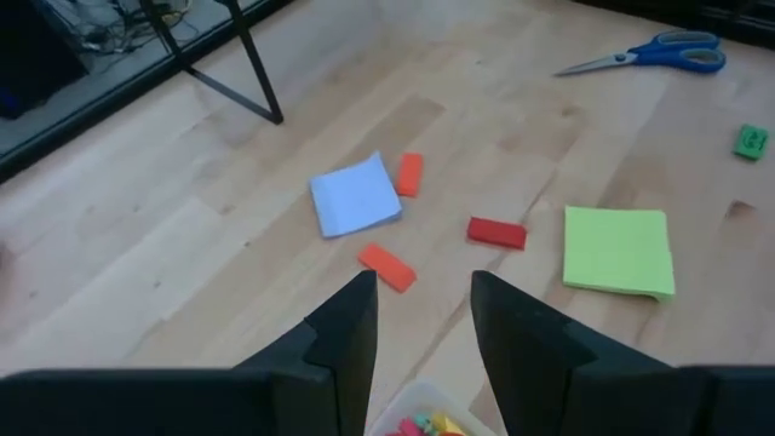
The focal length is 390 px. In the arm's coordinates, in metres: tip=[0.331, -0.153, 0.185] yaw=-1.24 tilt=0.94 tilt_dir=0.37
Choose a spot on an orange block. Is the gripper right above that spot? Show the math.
Orange block: at (394, 271)
Going straight down, the gripper lands at: (420, 404)
Offset right in the image ≈ -0.018 m
Offset up in the image ≈ 0.101 m
Image right, in the arm's axes = (cos(yaw), sin(yaw)) = (cos(-1.24), sin(-1.24)) = (0.325, -0.946)
Image up, in the arm's axes = (-sin(yaw), cos(yaw)) = (0.946, 0.325)
Move = offset right * image right + offset up * image up = -0.018 * (0.325, -0.946) + 0.101 * (0.946, 0.325) = (0.090, 0.050) m
Goal = tip + move = (0.331, -0.153) + (0.090, 0.050) = (0.421, -0.103) m
Length of the move = sqrt(0.090^2 + 0.050^2) = 0.103 m
Lined up (within 0.02 m)? 0.103 >= 0.02, so no
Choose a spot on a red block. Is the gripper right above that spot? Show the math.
Red block: at (493, 231)
Going straight down, the gripper lands at: (420, 404)
Offset right in the image ≈ 0.068 m
Offset up in the image ≈ 0.136 m
Image right, in the arm's axes = (cos(yaw), sin(yaw)) = (cos(-1.24), sin(-1.24)) = (0.325, -0.946)
Image up, in the arm's axes = (-sin(yaw), cos(yaw)) = (0.946, 0.325)
Move = offset right * image right + offset up * image up = 0.068 * (0.325, -0.946) + 0.136 * (0.946, 0.325) = (0.151, -0.020) m
Goal = tip + move = (0.331, -0.153) + (0.151, -0.020) = (0.482, -0.173) m
Length of the move = sqrt(0.151^2 + (-0.020)^2) = 0.152 m
Lined up (within 0.02 m)? 0.152 >= 0.02, so no
